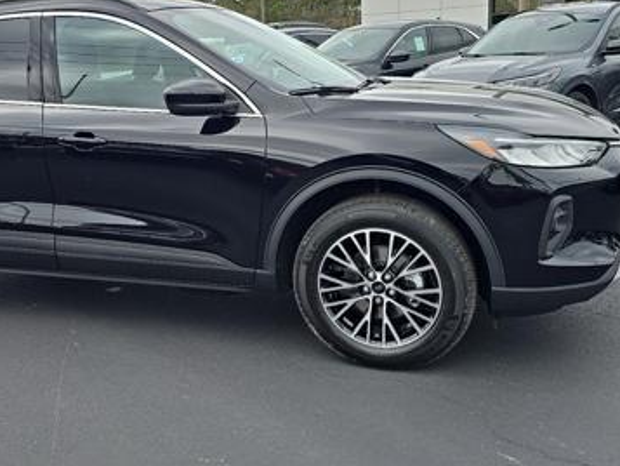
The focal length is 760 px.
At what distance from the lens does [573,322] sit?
411 cm

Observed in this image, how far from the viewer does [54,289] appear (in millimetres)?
4600

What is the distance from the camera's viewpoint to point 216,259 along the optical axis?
3.63 m

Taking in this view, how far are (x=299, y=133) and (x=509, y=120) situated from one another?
911 mm

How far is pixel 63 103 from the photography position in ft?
12.2

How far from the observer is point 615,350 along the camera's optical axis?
3803 mm

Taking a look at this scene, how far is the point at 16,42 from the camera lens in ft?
12.6

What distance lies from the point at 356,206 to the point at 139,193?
106cm

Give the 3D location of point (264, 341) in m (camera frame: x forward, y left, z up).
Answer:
(3.85, 0.23, -0.54)

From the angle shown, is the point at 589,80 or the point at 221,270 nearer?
the point at 221,270

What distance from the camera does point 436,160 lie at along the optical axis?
10.9 ft

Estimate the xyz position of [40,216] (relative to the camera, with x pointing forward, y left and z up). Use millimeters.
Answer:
(3824, 1398, 81)

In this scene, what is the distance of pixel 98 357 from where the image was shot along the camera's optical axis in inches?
144

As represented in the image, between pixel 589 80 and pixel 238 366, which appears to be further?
pixel 589 80

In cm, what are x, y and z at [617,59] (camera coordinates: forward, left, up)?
(896, -346, 197)

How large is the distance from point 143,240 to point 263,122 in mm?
849

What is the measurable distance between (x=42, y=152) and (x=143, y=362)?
1.17 m

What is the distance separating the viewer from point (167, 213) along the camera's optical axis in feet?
11.9

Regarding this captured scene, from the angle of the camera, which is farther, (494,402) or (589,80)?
(589,80)

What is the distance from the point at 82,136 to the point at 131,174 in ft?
1.06

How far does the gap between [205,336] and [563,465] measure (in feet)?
5.84
